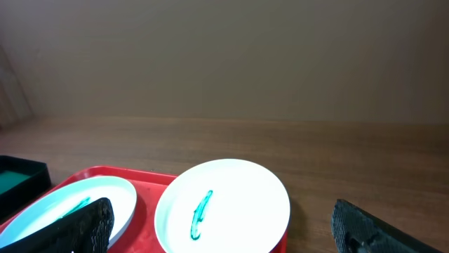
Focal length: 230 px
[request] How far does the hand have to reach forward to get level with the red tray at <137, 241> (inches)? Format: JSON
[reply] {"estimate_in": 5.5}
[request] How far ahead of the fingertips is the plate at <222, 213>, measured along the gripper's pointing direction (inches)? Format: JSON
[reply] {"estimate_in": 6.7}
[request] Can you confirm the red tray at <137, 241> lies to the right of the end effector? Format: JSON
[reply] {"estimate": false}
